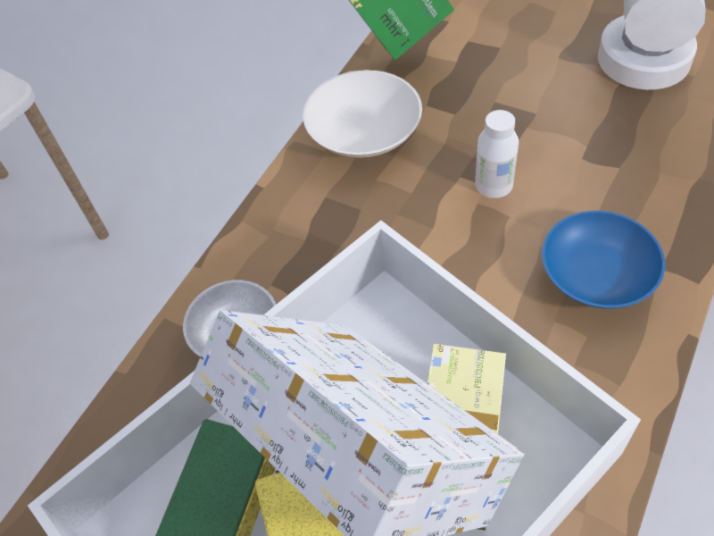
By my estimate, the bowl located at (603,259) is seventy-nine centimetres from the camera.
Comparing the bottle located at (496,155) with the surface at (492,375), the nearer to the camera is the surface at (492,375).
Of the two, the surface at (442,7) and the box located at (353,427), the farther is the surface at (442,7).
Seen from the camera, the surface at (372,75) lies at a depth of ninety-four centimetres.
